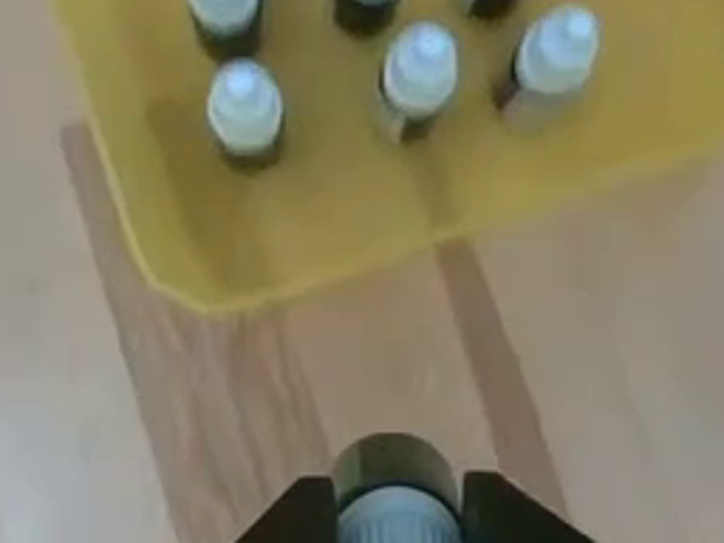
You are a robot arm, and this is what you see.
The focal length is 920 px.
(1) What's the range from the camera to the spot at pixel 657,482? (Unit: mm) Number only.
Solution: 253
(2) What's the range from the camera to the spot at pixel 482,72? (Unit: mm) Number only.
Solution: 264
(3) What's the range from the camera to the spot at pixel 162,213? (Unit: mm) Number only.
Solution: 251
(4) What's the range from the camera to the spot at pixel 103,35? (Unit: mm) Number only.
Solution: 257
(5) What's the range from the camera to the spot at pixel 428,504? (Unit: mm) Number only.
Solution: 97
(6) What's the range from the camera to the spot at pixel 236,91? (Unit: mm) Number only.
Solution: 214
